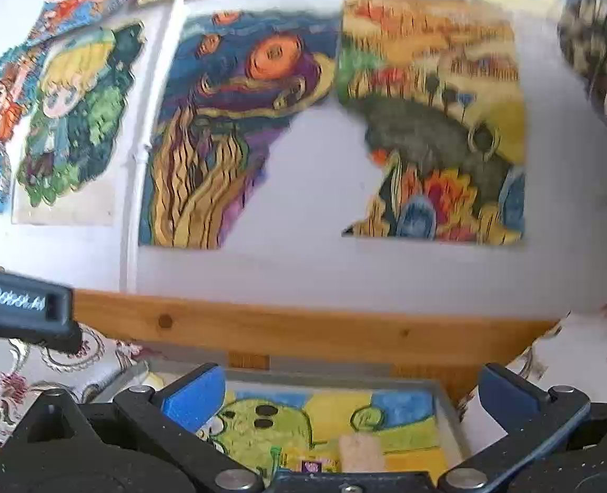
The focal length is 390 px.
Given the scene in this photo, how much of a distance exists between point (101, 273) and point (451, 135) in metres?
0.544

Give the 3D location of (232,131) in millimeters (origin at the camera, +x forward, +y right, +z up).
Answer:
(527, -101, 159)

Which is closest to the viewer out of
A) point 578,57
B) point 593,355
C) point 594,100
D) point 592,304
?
point 593,355

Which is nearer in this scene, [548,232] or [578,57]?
[578,57]

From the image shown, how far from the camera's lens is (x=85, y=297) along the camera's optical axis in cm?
47.7

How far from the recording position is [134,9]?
0.569 m

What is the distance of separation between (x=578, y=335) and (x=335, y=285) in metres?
0.299

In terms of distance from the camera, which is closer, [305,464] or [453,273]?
[305,464]

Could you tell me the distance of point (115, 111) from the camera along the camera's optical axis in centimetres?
56.0

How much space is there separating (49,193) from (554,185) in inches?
31.13

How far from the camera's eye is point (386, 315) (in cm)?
42.5

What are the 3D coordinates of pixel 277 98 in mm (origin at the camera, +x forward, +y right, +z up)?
(521, -40, 206)

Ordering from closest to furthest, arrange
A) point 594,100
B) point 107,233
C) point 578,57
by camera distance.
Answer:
point 578,57
point 594,100
point 107,233

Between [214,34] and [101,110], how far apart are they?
22.0 cm

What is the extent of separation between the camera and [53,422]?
71 mm

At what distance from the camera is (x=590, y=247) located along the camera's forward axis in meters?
0.444

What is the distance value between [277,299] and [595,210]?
1.527 ft

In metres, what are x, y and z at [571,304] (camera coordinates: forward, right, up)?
(0.447, 0.367, -0.077)

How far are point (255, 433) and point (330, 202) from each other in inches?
11.55

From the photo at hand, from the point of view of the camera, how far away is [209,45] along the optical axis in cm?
54.1

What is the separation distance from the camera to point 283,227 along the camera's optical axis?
512 mm

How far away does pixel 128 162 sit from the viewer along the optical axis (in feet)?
1.803

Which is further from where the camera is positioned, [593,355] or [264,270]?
[264,270]
